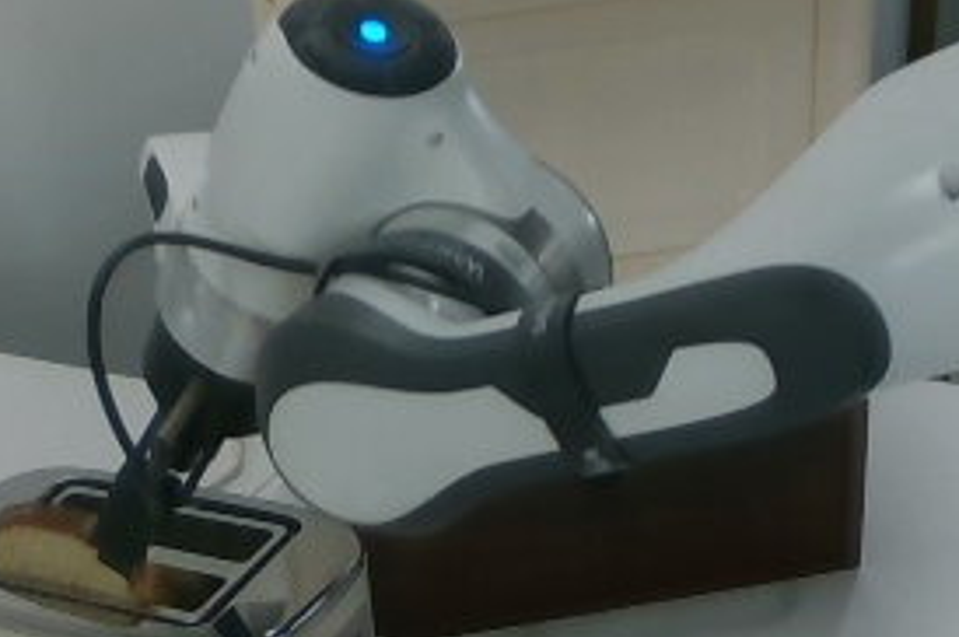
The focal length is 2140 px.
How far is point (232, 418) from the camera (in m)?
0.988
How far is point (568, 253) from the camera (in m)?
0.857
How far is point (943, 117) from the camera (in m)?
0.696
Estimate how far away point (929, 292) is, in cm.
70.3
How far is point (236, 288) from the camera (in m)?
0.907
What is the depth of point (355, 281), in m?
0.826
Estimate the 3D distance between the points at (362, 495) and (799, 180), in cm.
20.3
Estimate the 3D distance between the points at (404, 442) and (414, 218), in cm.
10.9
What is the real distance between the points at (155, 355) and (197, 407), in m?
0.031
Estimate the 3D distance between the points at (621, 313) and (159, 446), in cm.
33.4
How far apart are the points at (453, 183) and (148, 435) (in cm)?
25.1
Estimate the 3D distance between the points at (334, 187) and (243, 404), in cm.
15.9
